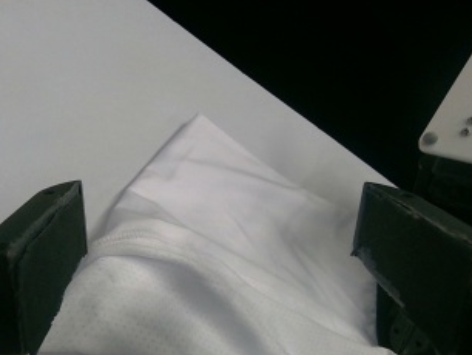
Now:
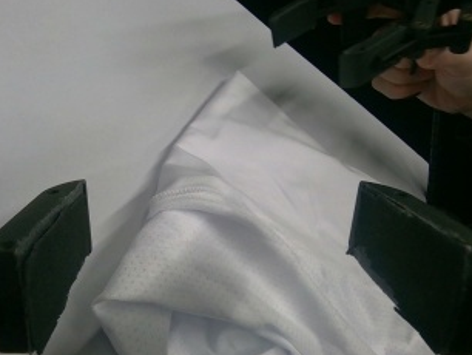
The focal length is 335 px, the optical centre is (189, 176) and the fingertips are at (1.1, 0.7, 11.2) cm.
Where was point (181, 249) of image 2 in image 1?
[112, 295]
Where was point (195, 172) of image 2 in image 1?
[140, 215]
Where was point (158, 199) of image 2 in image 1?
[96, 246]
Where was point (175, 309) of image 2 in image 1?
out of view
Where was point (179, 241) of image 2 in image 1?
[111, 287]
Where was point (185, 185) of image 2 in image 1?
[125, 231]
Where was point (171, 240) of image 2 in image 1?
[103, 286]
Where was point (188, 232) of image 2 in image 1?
[123, 277]
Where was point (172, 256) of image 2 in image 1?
[102, 303]
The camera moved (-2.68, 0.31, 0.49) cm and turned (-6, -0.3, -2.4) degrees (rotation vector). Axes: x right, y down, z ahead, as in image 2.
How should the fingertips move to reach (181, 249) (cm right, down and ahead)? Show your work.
Same point in image 1: (112, 295)
Lens distortion: small
With the camera's turn undone = (112, 295) rotated by (6, 0.3, 2.4) degrees = (112, 254)
Parallax in x = 112 − 181 = -69 px
Pixels from centre = 112 − 189 = -77 px
Depth = (focal length × move right − pixels from centre × move ahead) ÷ parallax = (335 × (-2.68) − (-77) × 0.49) ÷ (-69) = (-897.8 − (-37.73)) ÷ (-69) = -860.07 ÷ (-69) = 12.5 cm
Right of the camera = (x − centre x) × depth ÷ focal length = (181 − 189) × 12.5 ÷ 335 = -0.3 cm
Down from the camera = (y − centre y) × depth ÷ focal length = (249 − 176) × 12.5 ÷ 335 = 2.7 cm
From the fingertips = (right, down, depth) − fingertips = (-0.3, 2.7, 12.5) − (1.1, 0.7, 11.2) = (-1.4, 2.0, 1.3) cm
If I closed now, would that point be between the fingertips? no
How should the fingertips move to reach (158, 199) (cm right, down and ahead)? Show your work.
Same point in image 1: (96, 246)
Lens distortion: small
With the camera's turn undone = (96, 246) rotated by (6, 0.3, 2.4) degrees = (97, 206)
Parallax in x = 97 − 158 = -61 px
Pixels from centre = 97 − 189 = -92 px
Depth = (focal length × move right − pixels from centre × move ahead) ÷ parallax = (335 × (-2.68) − (-92) × 0.49) ÷ (-61) = (-897.8 − (-45.08)) ÷ (-61) = -852.72 ÷ (-61) = 14.0 cm
Right of the camera = (x − centre x) × depth ÷ focal length = (158 − 189) × 14.0 ÷ 335 = -1.3 cm
Down from the camera = (y − centre y) × depth ÷ focal length = (199 − 176) × 14.0 ÷ 335 = 1.0 cm
From the fingertips = (right, down, depth) − fingertips = (-1.3, 1.0, 14.0) − (1.1, 0.7, 11.2) = (-2.4, 0.3, 2.8) cm
If I closed now, would that point be between the fingertips? no
